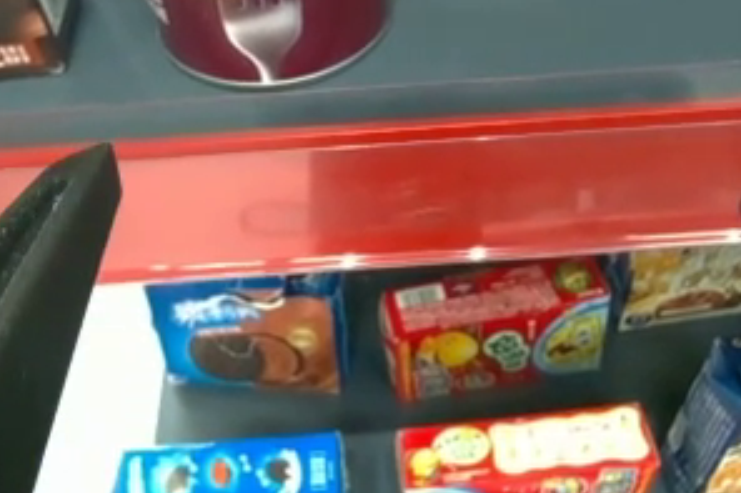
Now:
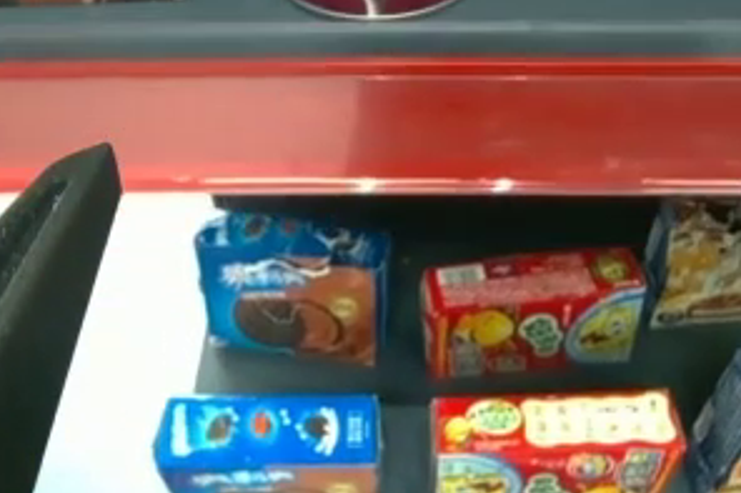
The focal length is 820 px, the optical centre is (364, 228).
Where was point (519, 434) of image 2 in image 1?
[488, 462]
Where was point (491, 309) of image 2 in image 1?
[453, 329]
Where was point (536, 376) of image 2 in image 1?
[506, 392]
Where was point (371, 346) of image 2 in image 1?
[334, 374]
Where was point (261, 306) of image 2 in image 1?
[217, 342]
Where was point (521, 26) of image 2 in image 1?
[432, 83]
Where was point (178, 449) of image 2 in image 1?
out of view
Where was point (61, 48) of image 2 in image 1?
out of view
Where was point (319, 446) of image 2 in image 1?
[281, 492]
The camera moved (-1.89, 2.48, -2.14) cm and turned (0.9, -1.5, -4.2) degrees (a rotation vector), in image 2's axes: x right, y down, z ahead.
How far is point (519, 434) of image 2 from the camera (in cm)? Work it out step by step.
Same point in image 1: (488, 462)
Lens distortion: small
With the camera's turn undone = (488, 462) rotated by (-0.9, 1.5, 4.2) degrees = (493, 486)
Shift in y = 486 - 434 = 52 px
Pixels from centre = 486 - 228 = 258 px
Depth = (focal length · move down - pixels from centre · move ahead) / shift = (820 · 2.48 - 258 · (-2.14)) / 52 = (2033.6 - (-552.12)) / 52 = 2585.72 / 52 = 49.7 cm
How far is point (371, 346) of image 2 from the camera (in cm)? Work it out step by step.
Same point in image 1: (334, 374)
Lens distortion: small
With the camera's turn undone = (334, 374) rotated by (-0.9, 1.5, 4.2) degrees = (344, 385)
Shift in y = 385 - 346 = 39 px
Pixels from centre = 385 - 228 = 157 px
Depth = (focal length · move down - pixels from centre · move ahead) / shift = (820 · 2.48 - 157 · (-2.14)) / 39 = (2033.6 - (-335.98)) / 39 = 2369.58 / 39 = 60.8 cm
